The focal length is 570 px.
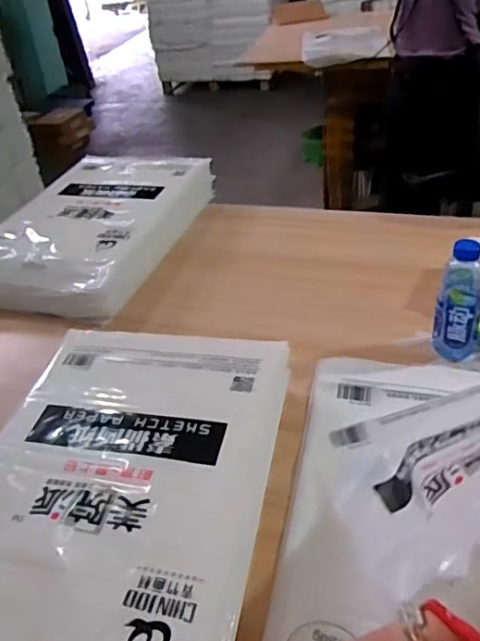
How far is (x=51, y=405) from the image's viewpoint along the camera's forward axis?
84.4 centimetres

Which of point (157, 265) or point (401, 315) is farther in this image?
point (157, 265)

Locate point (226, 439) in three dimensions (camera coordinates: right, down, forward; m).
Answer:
(-0.019, 0.157, 0.765)

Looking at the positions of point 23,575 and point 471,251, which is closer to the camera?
point 23,575

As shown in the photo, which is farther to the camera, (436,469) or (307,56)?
(307,56)

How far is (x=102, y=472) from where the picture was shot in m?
0.732

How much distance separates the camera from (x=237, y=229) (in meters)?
1.289

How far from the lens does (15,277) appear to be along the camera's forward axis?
3.535 feet

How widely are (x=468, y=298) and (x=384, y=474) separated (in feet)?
1.012

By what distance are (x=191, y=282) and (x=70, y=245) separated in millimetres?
272

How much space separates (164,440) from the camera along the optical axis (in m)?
0.766

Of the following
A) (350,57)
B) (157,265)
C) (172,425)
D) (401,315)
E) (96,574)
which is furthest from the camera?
(350,57)

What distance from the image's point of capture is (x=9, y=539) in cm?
67.1

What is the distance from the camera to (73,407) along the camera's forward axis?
32.83 inches

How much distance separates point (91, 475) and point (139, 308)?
45.6 cm

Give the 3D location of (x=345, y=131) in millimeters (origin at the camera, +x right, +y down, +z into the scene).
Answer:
(470, -843, 2537)

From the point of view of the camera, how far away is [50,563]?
638 millimetres

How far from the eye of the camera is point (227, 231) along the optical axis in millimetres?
1284

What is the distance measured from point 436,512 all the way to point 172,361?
0.450 metres

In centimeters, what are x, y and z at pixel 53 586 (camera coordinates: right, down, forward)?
(-20.0, 28.3, 61.4)

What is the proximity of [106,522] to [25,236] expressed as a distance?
73.9 centimetres

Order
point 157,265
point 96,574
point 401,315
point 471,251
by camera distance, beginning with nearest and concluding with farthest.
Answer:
1. point 96,574
2. point 471,251
3. point 401,315
4. point 157,265

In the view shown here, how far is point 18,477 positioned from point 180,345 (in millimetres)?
311
